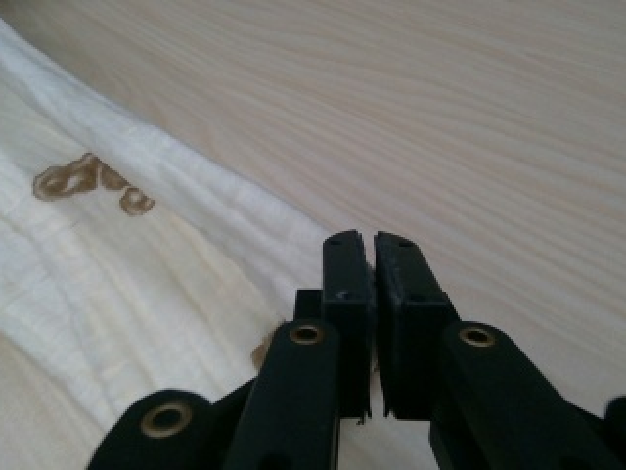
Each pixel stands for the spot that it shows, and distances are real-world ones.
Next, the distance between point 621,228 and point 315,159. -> Around 137 millimetres.
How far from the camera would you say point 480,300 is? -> Around 160 millimetres.
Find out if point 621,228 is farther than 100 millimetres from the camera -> Yes.
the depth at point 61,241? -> Around 192 millimetres.
